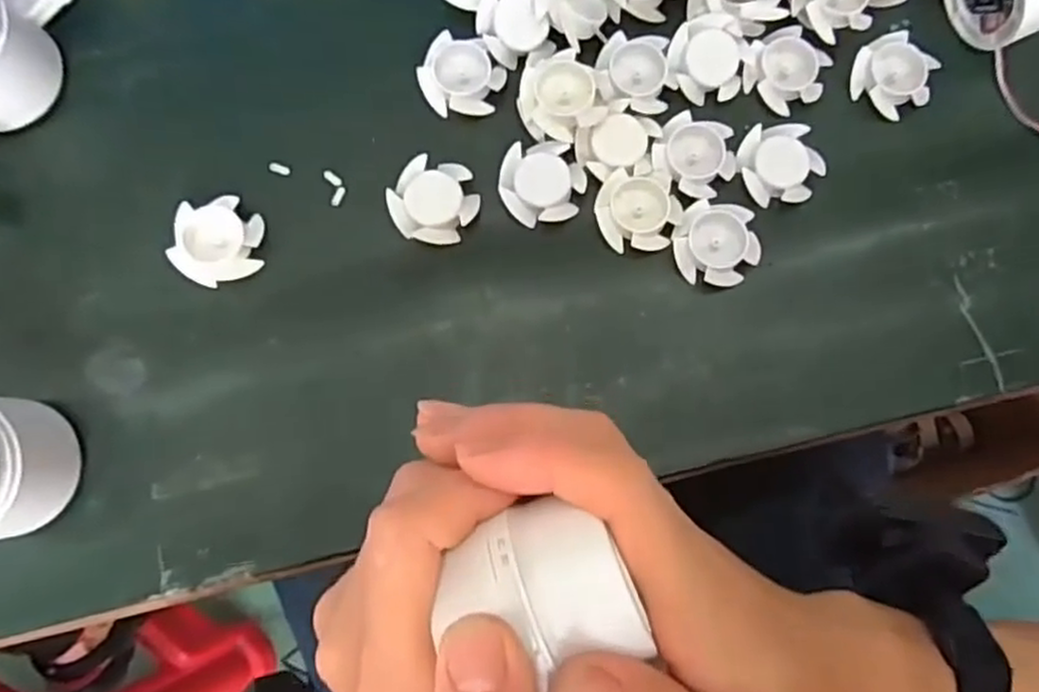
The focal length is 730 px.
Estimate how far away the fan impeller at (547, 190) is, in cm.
35.1
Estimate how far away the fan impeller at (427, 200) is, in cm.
34.8
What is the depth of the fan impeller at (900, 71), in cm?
36.8
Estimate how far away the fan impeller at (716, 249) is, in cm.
34.7
